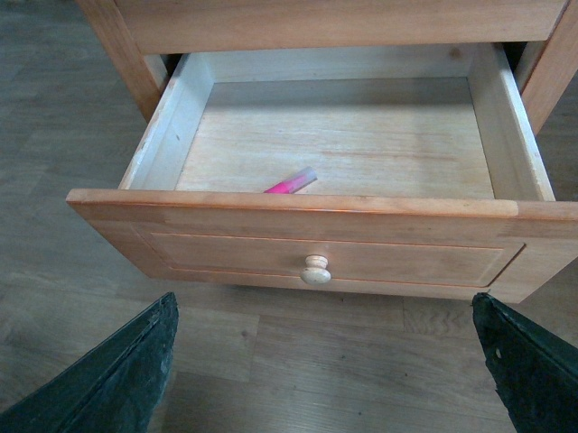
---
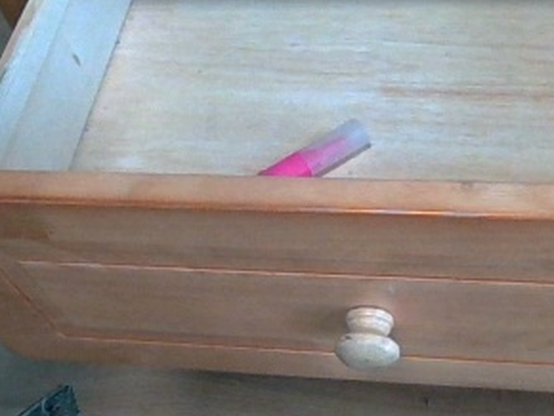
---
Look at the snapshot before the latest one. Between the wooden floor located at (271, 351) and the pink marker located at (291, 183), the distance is 328 mm.
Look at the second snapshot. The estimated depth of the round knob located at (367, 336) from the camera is 286 mm.
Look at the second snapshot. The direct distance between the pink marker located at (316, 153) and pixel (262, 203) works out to 140 mm.
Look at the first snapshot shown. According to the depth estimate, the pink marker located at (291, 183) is 376 mm from the camera.
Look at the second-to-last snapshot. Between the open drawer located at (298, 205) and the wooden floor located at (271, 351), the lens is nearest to the open drawer.
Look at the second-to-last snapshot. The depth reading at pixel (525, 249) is 248 mm.
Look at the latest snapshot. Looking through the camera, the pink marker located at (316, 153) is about 376 mm away.
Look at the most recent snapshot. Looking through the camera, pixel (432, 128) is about 389 mm away.
